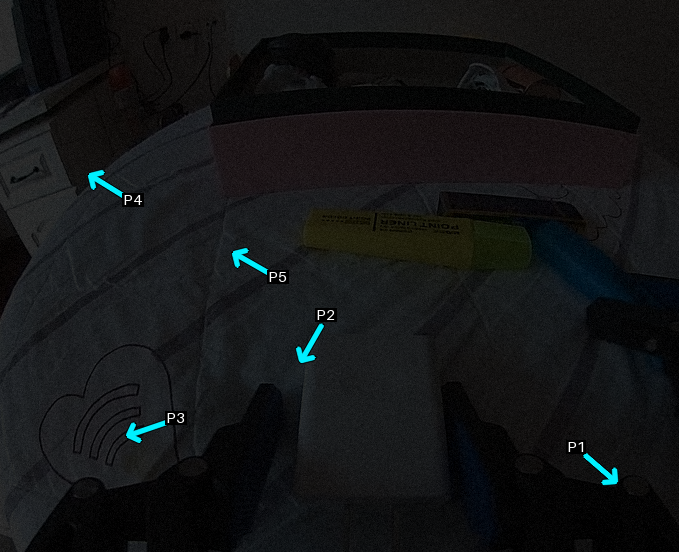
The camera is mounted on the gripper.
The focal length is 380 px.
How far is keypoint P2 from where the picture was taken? ~0.130 metres
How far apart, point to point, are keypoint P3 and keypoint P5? ~0.095 metres
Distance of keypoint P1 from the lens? ~0.085 metres
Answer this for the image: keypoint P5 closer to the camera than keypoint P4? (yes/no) yes
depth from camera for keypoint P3 ~0.107 metres
